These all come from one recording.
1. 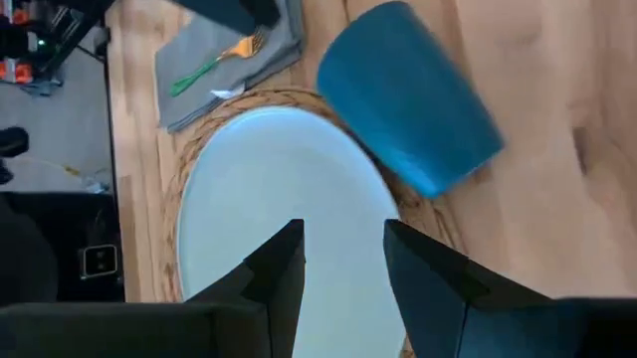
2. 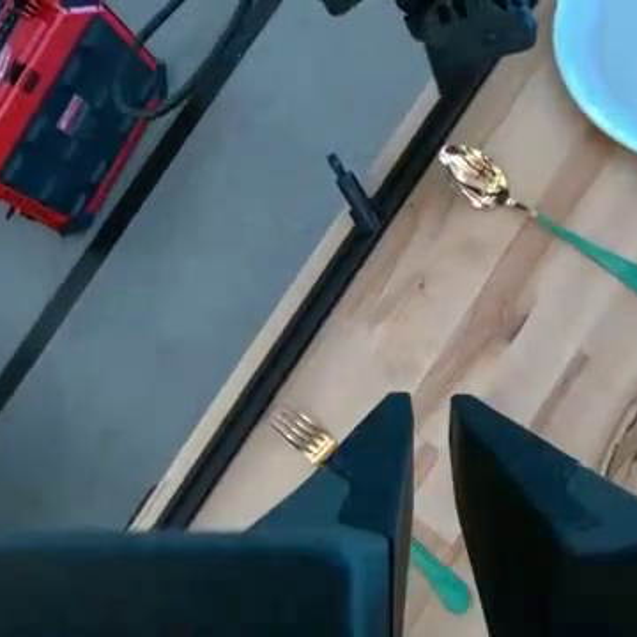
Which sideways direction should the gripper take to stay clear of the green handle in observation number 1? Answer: right
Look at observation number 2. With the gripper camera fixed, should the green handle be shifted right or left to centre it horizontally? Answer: left
